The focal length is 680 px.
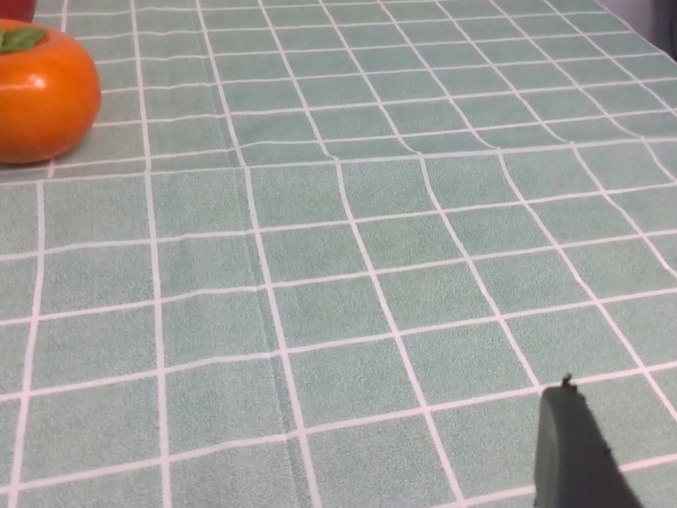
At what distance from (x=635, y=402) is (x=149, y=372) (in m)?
0.19

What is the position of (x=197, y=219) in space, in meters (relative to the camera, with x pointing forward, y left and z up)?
(0.335, 0.068, 0.017)

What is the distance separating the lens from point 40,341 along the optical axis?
277 millimetres

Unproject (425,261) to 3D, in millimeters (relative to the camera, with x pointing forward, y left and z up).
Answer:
(322, -41, -4)

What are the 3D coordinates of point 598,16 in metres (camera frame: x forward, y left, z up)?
(0.569, -0.218, 0.199)

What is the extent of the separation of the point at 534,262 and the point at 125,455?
0.655ft

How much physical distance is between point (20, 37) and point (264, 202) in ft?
0.49

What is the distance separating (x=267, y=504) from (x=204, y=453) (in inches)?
1.19

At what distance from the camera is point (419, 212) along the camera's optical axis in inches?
13.84

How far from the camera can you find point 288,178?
0.37m

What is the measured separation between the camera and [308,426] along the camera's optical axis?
0.25 m

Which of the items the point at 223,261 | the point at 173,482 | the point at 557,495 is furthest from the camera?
the point at 223,261

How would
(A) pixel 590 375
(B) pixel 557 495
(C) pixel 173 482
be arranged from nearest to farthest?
(B) pixel 557 495, (C) pixel 173 482, (A) pixel 590 375

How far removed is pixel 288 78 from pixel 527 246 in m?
0.21

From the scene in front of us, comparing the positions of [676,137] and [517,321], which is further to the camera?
[676,137]

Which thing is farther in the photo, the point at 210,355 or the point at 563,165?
the point at 563,165

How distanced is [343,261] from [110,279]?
0.10 metres

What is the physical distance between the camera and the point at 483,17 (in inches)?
21.90

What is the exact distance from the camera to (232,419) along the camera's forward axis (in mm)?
251

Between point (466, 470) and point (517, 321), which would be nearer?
point (466, 470)

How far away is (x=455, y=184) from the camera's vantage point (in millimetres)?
372

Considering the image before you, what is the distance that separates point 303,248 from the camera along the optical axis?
325 millimetres

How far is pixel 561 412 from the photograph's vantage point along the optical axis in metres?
0.10
